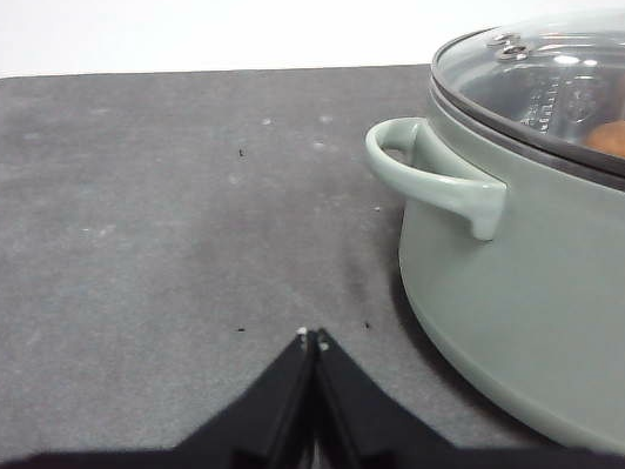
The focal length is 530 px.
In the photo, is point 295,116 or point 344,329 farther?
point 295,116

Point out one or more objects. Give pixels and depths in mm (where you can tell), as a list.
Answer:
- pot (539, 274): 197 mm
- lid (569, 68)

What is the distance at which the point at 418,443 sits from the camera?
7.9cm

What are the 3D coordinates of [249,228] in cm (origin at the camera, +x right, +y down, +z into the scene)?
(-4.7, -0.4, 39.6)

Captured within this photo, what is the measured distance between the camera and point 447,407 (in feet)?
0.853

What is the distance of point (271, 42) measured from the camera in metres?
0.724

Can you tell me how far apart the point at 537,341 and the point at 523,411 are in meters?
0.039

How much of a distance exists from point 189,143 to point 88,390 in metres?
0.307

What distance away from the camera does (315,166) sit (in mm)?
484

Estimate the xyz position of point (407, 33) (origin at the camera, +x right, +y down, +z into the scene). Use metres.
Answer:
(0.129, -0.275, 0.735)

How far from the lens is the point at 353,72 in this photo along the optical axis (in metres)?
0.725

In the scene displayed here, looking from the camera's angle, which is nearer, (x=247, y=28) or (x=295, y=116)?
(x=295, y=116)

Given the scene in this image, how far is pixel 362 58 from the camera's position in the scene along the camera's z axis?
747 millimetres

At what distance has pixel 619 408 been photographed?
194 mm

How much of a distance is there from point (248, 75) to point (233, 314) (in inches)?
18.65

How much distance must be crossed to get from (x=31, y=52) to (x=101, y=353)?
22.39 inches

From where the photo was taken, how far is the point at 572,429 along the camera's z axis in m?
0.210

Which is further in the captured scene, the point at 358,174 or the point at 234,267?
the point at 358,174
